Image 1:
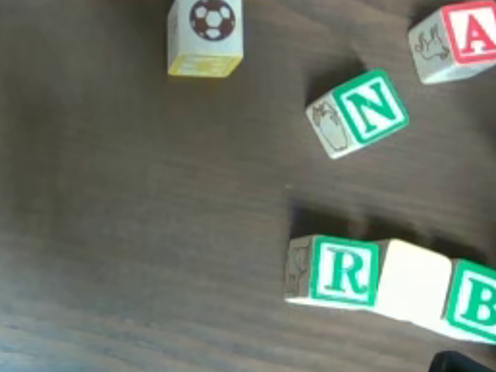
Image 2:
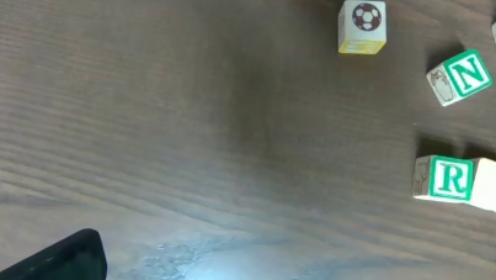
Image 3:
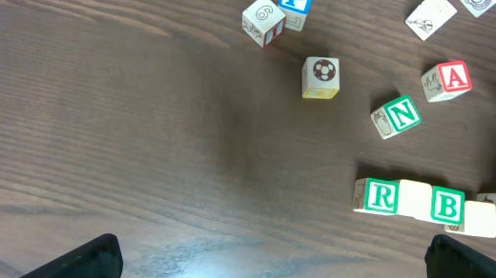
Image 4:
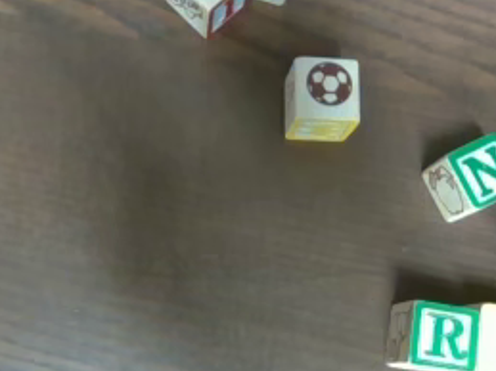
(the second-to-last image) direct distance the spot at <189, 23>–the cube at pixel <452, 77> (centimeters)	26.4
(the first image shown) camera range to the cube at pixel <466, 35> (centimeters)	32.3
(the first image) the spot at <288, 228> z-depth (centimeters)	31.3
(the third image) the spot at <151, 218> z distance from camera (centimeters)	28.2
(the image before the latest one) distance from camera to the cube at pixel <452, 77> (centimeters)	28.1
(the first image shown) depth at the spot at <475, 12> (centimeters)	32.7
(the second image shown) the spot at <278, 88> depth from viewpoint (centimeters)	29.8
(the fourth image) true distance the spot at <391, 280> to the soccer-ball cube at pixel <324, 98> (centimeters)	9.3
